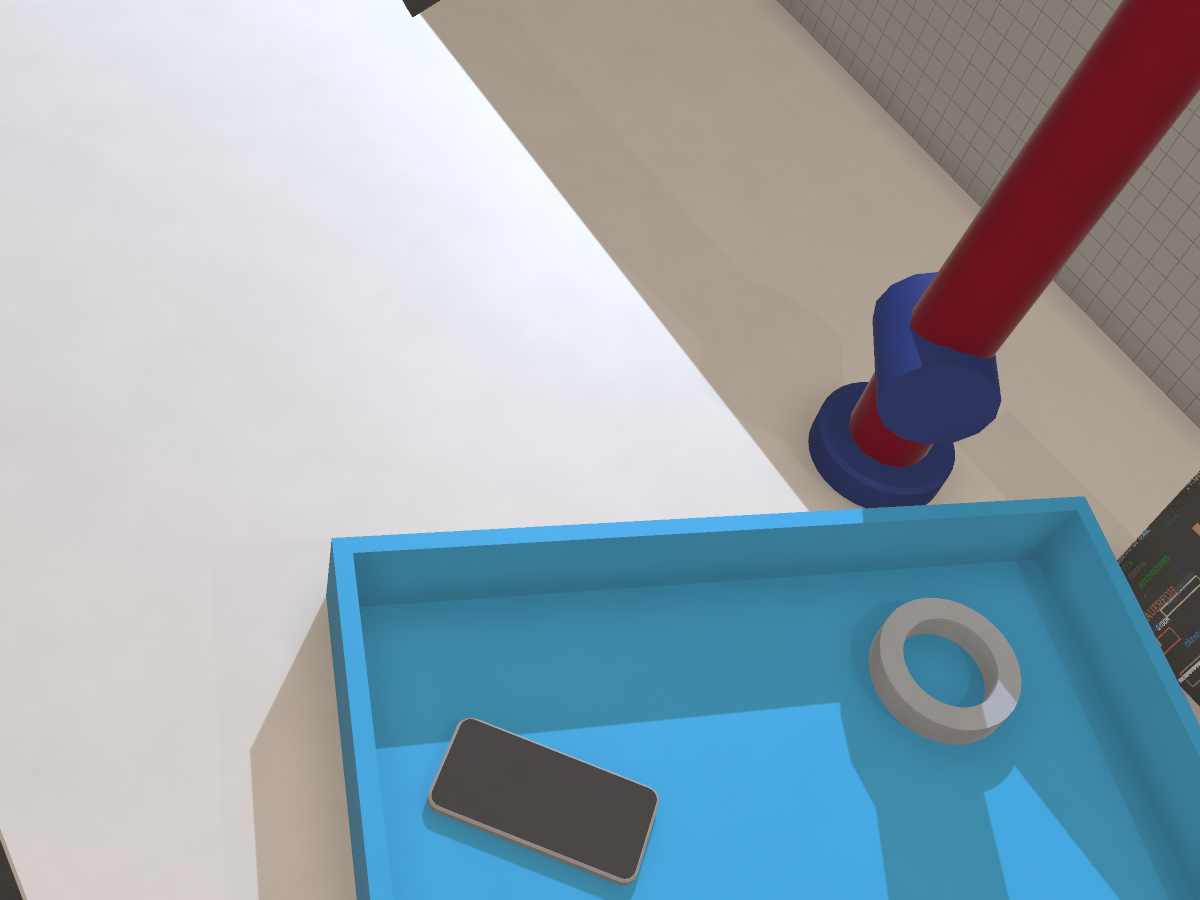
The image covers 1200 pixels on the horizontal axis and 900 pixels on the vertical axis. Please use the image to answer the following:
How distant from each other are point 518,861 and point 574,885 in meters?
0.040

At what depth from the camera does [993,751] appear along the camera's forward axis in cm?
100.8

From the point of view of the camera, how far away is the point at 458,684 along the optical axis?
94.9 centimetres

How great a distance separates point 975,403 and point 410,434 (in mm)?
442

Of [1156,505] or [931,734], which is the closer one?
[931,734]

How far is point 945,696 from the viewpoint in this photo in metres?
1.029

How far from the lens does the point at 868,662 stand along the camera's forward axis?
103.3cm

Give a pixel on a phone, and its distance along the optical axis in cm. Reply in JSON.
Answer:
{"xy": [544, 800], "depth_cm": 90.1}

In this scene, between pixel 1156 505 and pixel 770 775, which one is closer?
pixel 770 775

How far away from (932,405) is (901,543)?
11.2 cm

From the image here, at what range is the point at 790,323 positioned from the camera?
1.251 meters

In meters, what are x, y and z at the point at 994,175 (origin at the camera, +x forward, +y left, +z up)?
(1.392, -0.407, 0.284)

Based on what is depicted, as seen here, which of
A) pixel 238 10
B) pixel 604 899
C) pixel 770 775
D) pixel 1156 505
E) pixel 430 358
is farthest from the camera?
pixel 238 10

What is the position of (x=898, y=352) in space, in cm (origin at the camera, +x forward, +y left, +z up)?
(102.9, -22.8, 7.4)

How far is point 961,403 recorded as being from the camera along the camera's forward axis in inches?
40.59

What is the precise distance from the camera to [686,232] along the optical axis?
1298 millimetres

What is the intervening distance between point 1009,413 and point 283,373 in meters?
0.650

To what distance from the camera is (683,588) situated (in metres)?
1.039
